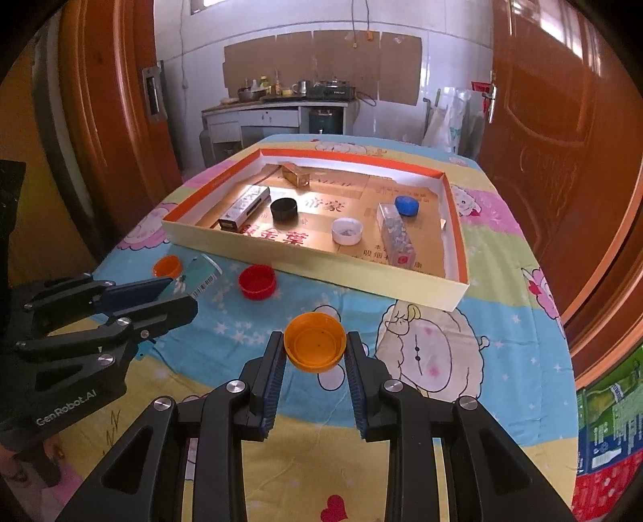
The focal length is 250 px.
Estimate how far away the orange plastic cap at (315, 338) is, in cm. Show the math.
Physical span ≈ 3.0 cm
Edge pixels: (315, 311), (315, 373)
Apparent span = 373 - 311 = 62 px
Distance = focal length × physical span / apparent span = 250 × 3.0 / 62 = 12.1 cm
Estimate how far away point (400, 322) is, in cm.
17.5
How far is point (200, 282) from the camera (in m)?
0.139
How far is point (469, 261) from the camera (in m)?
0.220
